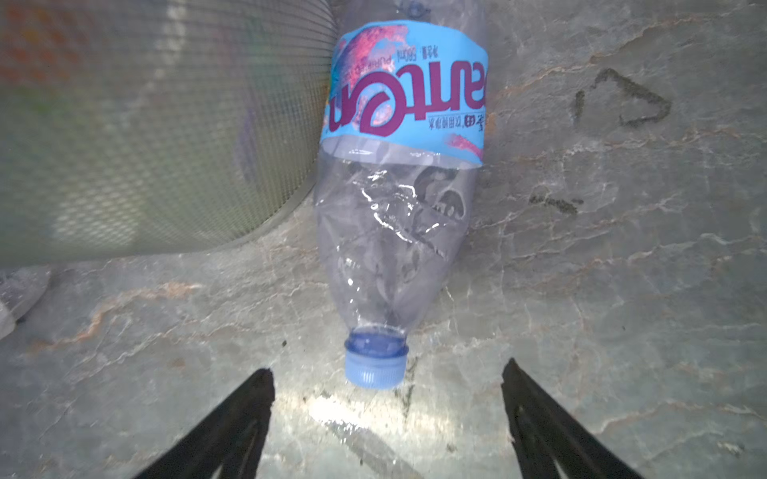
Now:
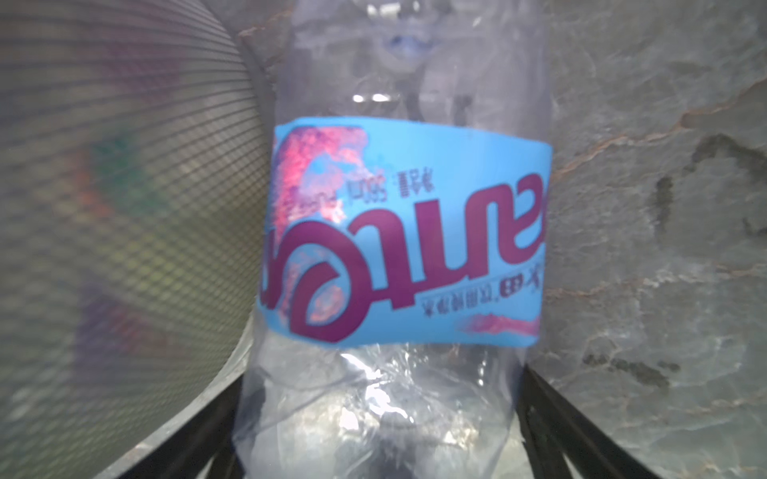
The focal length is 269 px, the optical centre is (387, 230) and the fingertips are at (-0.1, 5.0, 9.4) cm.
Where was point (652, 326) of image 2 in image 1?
[569, 178]
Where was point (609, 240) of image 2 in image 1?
[548, 127]
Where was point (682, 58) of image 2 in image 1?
[592, 24]
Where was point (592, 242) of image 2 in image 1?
[538, 128]
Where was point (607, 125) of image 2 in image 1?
[550, 60]
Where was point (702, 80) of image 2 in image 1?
[602, 37]
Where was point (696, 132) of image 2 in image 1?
[598, 66]
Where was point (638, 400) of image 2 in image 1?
[560, 223]
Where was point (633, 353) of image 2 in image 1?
[558, 194]
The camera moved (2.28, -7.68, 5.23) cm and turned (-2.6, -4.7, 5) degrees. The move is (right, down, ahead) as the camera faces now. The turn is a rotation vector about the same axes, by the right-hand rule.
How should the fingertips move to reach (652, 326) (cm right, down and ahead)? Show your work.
Match in image 1: (569, 178)
Lens distortion: small
Without the rotation = (569, 178) rotated by (2.6, 4.7, -5) degrees = (599, 144)
Shift in y = 144 - 326 = -182 px
Pixels from centre = 144 - 230 = -86 px
Depth = (focal length * move down - pixels from centre * move ahead) / shift = (269 * (-7.68) - (-86) * 5.23) / (-182) = (-2065.92 - (-449.78)) / (-182) = -1616.14 / (-182) = 8.9 cm
Right of the camera: about 8.7 cm
Down from the camera: about 3.0 cm
From the fingertips = (right, down, depth) - fingertips = (8.7, 3.0, 8.9) - (-0.1, 5.0, 9.4) = (8.8, -2.0, -0.5) cm
If I closed now, would that point be between the fingertips? no
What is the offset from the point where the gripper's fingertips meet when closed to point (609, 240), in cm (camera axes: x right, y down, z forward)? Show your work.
Match in image 1: (548, 127)
Lens distortion: small
Without the rotation = (548, 127) rotated by (2.6, 4.7, -5) degrees = (572, 91)
Shift in y = 91 - 240 = -149 px
Pixels from centre = 91 - 230 = -139 px
Depth = (focal length * move down - pixels from centre * move ahead) / shift = (269 * (-7.68) - (-139) * 5.23) / (-149) = (-2065.92 - (-726.97)) / (-149) = -1338.95 / (-149) = 9.0 cm
Right of the camera = (x - centre x) * depth / focal length = (609 - 387) * 9.0 / 269 = 7.4 cm
Down from the camera = (y - centre y) * depth / focal length = (240 - 230) * 9.0 / 269 = 0.3 cm
From the fingertips = (right, down, depth) - fingertips = (7.4, 0.3, 9.0) - (-0.1, 5.0, 9.4) = (7.5, -4.7, -0.4) cm
If I closed now, would that point be between the fingertips? no
